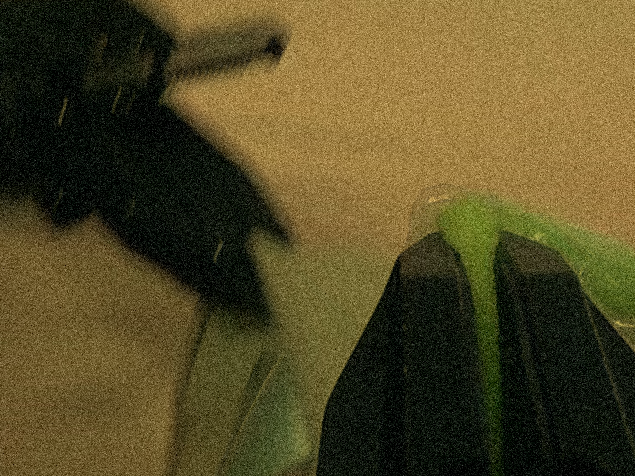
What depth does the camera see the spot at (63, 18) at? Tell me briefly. 17.6 centimeters.
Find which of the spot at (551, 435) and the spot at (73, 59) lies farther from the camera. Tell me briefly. The spot at (73, 59), I'd say.
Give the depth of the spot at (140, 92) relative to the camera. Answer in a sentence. It's roughly 18.1 centimeters from the lens.
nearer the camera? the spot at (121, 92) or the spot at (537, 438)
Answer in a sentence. The spot at (537, 438) is nearer the lens.
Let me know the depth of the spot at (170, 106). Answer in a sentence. Its depth is about 19.0 centimeters.
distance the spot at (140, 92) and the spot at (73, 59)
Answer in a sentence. I get 1.8 centimeters.
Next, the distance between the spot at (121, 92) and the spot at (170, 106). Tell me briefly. About 1.5 centimeters.
